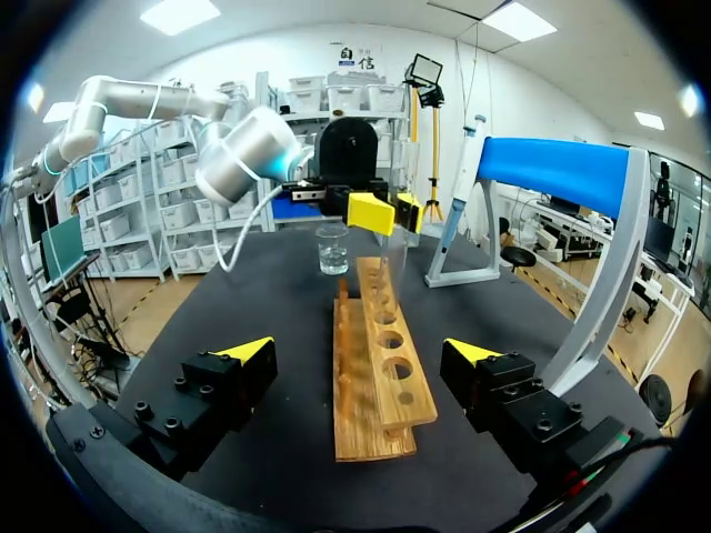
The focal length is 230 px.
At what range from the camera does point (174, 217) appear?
1.66 m

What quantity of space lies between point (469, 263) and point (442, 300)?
176 mm

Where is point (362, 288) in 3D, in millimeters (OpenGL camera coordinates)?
(2, -30, -254)

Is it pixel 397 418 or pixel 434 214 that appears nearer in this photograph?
pixel 397 418

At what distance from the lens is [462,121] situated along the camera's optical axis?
2084mm

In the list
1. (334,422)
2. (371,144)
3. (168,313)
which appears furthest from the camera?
(168,313)

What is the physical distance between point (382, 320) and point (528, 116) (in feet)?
11.51

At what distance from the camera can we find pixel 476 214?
8.377 ft

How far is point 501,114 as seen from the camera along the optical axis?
2.07 m

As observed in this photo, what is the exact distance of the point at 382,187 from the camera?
237 millimetres

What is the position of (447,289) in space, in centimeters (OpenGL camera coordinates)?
(15.7, -5.3, -40.4)

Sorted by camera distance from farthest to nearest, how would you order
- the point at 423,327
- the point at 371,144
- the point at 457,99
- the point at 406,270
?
the point at 457,99
the point at 406,270
the point at 423,327
the point at 371,144

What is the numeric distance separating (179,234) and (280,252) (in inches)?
93.06

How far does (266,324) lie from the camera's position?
1.059ft

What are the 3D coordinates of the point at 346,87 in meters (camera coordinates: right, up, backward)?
(-0.113, 1.358, -1.475)

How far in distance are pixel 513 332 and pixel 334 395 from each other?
10.39 inches

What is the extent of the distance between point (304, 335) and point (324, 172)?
21.2 centimetres

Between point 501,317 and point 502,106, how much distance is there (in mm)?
3034

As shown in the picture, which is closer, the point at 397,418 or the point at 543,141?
the point at 397,418

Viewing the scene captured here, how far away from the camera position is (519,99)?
197.6 cm

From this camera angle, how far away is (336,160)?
235 mm

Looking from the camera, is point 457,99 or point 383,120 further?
point 457,99

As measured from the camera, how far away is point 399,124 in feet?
6.21
